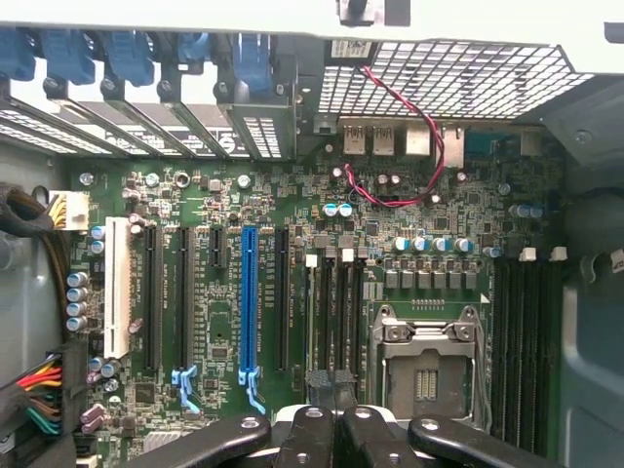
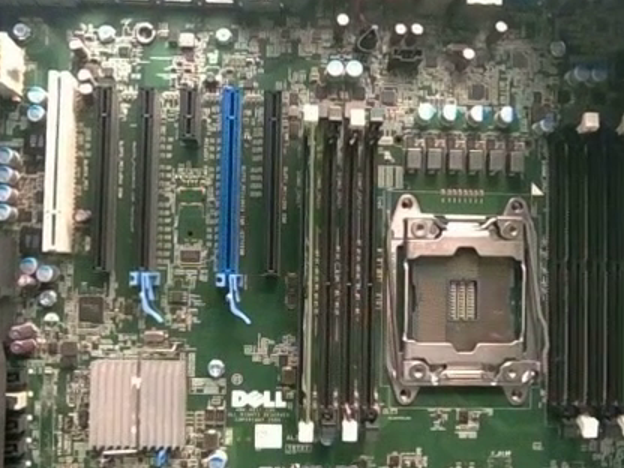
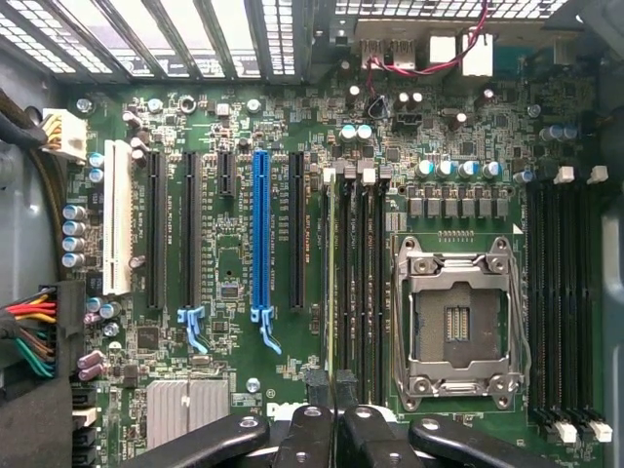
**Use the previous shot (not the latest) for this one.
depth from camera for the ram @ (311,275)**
29 centimetres or so.

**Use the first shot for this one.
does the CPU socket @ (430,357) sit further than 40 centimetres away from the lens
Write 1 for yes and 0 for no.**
0

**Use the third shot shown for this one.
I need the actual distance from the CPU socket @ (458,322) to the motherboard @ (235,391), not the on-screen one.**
approx 14 centimetres

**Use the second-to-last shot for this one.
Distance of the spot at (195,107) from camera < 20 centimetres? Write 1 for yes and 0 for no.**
0

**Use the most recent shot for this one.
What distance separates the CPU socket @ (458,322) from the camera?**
Roughly 23 centimetres from the viewpoint.

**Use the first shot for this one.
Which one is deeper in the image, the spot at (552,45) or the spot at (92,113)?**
The spot at (92,113) is the more distant one.

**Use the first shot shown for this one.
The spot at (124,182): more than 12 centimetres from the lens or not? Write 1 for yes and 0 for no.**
1

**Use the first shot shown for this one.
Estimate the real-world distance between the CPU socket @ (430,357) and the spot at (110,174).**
roughly 24 centimetres

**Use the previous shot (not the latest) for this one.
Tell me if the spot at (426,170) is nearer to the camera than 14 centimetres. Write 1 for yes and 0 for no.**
0

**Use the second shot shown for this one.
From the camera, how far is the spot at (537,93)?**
Around 31 centimetres.

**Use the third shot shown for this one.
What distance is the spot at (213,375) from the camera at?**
Approximately 23 centimetres.

